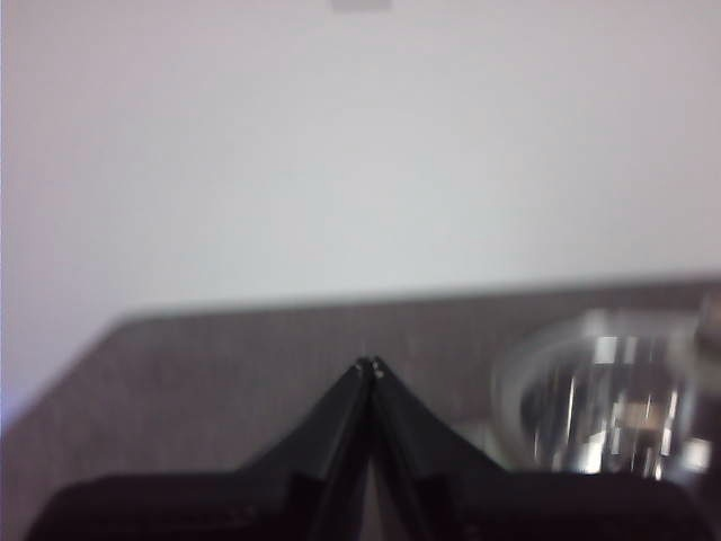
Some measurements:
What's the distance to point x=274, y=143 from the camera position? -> Maybe 73.1 cm.
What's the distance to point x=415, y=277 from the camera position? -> Maybe 80.9 cm.
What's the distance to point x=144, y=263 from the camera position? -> Maybe 78.8 cm.
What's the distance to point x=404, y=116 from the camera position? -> Maybe 72.3 cm.
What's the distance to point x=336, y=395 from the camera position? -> Maybe 10.8 cm.
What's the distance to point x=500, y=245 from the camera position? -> Maybe 80.1 cm.
